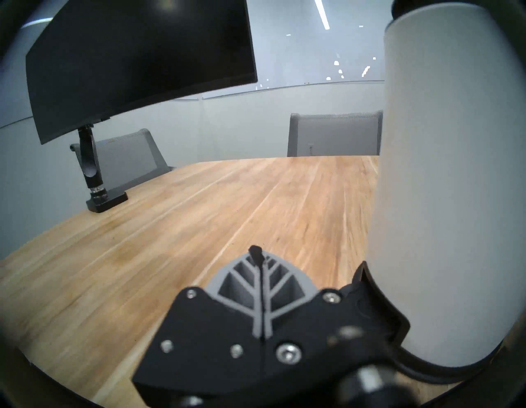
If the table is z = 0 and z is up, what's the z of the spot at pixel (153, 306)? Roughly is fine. Approx. 0 cm
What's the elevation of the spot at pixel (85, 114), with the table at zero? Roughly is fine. Approx. 25 cm
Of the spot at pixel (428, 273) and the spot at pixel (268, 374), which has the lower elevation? The spot at pixel (428, 273)
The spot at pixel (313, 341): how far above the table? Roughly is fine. Approx. 12 cm
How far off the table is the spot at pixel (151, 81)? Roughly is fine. Approx. 26 cm
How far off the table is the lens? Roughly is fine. Approx. 18 cm
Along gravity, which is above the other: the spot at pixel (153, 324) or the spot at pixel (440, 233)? The spot at pixel (440, 233)
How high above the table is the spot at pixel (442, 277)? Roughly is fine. Approx. 10 cm
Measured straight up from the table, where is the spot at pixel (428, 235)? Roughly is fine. Approx. 12 cm
